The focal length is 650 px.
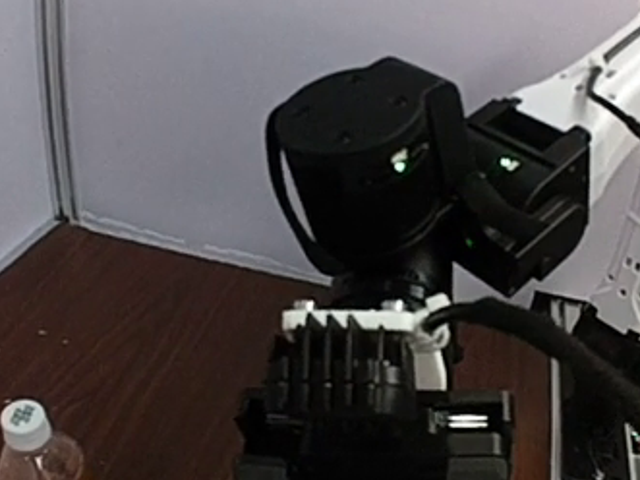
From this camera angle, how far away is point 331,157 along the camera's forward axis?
0.221m

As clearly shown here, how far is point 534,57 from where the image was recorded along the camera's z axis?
2.204ft

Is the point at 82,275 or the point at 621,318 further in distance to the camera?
the point at 82,275

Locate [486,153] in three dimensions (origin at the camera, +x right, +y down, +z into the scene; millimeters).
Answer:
(80, -42, 305)

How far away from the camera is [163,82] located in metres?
0.826

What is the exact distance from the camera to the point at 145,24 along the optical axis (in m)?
0.795

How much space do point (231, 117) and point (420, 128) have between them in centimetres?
62.3

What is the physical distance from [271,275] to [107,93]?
1.117 ft

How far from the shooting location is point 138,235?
92.9 cm

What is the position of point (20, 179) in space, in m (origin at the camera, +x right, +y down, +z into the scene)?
(-0.425, -0.082, 0.855)

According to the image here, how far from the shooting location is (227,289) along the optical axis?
808 mm

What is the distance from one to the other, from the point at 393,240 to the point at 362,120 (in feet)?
0.162

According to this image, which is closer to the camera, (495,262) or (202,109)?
(495,262)

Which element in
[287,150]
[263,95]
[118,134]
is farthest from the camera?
[118,134]

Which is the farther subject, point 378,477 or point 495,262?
point 495,262

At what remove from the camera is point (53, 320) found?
2.396 feet

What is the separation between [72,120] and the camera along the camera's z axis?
2.953ft

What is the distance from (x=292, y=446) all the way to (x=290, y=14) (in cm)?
60.8

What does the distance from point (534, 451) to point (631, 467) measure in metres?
0.101

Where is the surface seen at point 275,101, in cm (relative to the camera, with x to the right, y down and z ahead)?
(-5.7, -16.9, 79.1)

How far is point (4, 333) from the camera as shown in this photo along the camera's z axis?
702 mm

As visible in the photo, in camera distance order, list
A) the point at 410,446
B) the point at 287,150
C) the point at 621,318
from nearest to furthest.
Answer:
the point at 410,446, the point at 287,150, the point at 621,318

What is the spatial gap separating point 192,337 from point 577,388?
1.400ft
